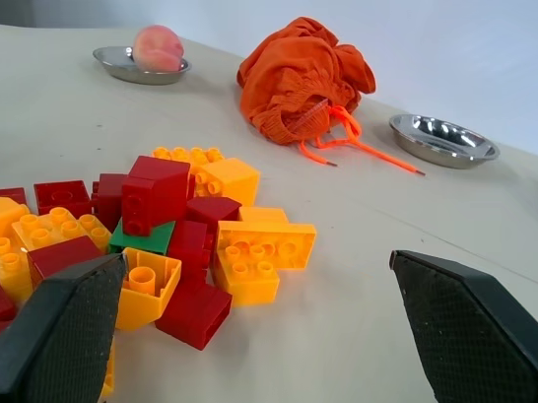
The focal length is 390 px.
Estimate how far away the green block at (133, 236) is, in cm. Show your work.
Real span ≈ 2.9 cm
Endpoints: (113, 236), (170, 238)
Span in the image = √((170 - 113)² + (238 - 236)²) = 57 px
Distance = focal length · real span / span in the image = 390 · 2.9 / 57 = 19.8 cm
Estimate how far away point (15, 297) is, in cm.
18.9
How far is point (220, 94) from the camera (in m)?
0.558
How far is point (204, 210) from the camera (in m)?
0.238
